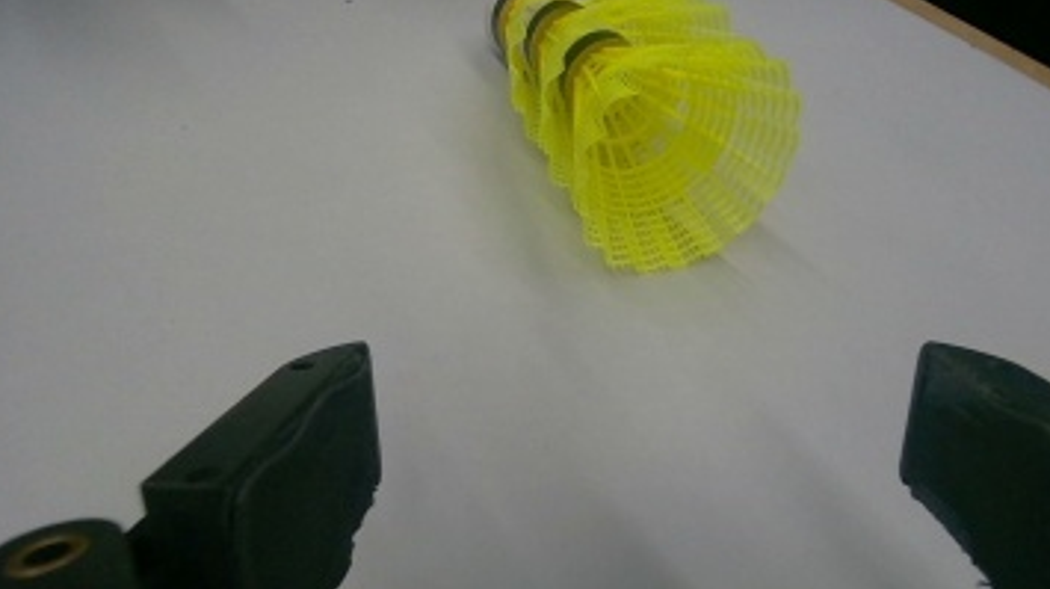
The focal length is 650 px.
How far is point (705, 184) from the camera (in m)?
0.192
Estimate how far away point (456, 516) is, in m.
0.127
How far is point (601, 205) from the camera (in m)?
0.182
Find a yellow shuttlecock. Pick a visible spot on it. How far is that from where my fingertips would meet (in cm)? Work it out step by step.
Where the fingertips would meet: at (638, 368), depth ≈ 11.2 cm
Yellow shuttlecock: at (637, 155), depth ≈ 19.8 cm
Forward = object depth − fingertip depth = 19.8 − 11.2 = 8.6 cm
Right of the fingertips ≈ 0.7 cm
Down from the fingertips ≈ -6.1 cm
Distance = √(forward² + right² + down²) = √(8.6² + 0.7² + (-6.1)²) = 10.6 cm
